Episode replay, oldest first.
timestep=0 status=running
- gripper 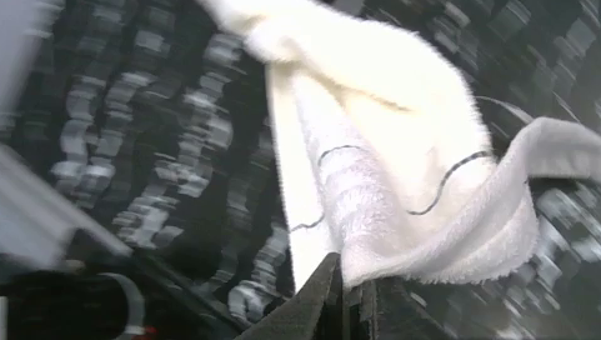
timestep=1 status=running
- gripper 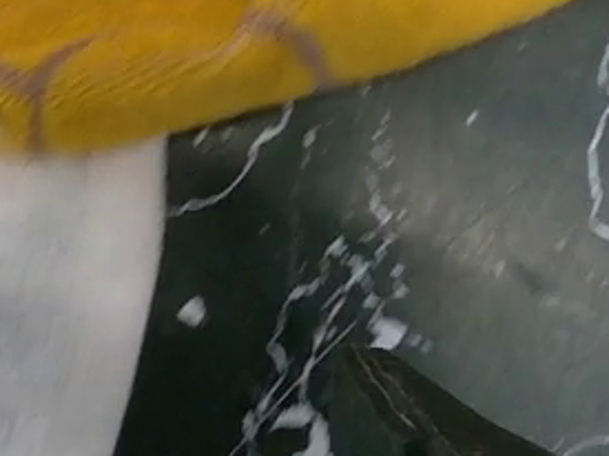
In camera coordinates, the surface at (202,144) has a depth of 18.3 cm.
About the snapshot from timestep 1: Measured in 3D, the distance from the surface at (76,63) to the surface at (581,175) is 9.4 cm.
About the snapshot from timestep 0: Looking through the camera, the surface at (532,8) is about 37.9 cm away.
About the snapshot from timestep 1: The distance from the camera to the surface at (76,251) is 18.3 cm.
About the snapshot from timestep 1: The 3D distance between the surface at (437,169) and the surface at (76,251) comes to 7.0 cm.
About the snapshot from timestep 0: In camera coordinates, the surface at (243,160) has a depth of 49.6 cm.
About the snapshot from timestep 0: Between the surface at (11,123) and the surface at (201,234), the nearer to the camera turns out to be the surface at (201,234).
